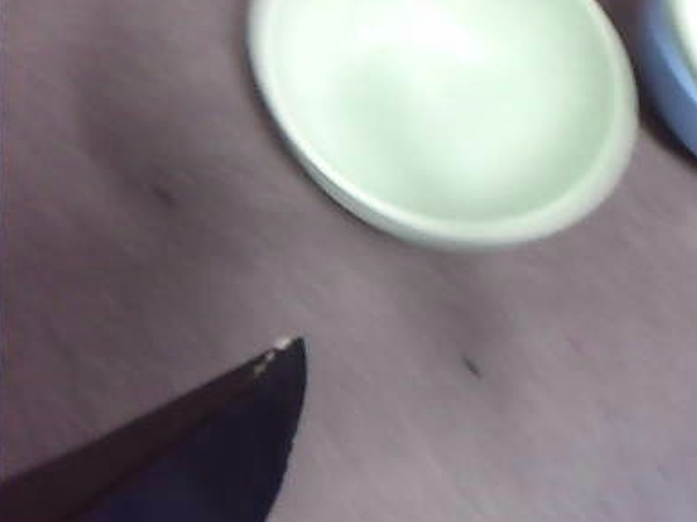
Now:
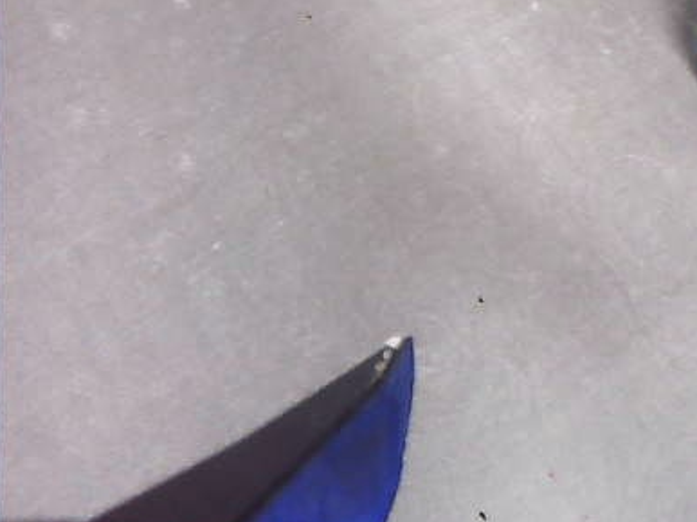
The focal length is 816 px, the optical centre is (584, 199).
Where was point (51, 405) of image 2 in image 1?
out of view
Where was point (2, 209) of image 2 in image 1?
out of view
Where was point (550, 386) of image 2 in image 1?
[585, 231]
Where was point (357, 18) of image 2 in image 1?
out of view
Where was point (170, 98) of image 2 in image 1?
out of view
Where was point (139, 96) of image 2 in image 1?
out of view
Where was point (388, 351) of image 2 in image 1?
on the gripper
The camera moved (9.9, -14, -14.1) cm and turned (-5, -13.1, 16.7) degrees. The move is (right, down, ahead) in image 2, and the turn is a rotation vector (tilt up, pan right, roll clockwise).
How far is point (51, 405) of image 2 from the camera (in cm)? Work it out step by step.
Match in image 1: out of view, so can't triangulate
Estimated depth ≈ 47.0 cm
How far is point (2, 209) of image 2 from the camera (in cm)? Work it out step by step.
Match in image 1: out of view, so can't triangulate
Estimated depth ≈ 51.4 cm
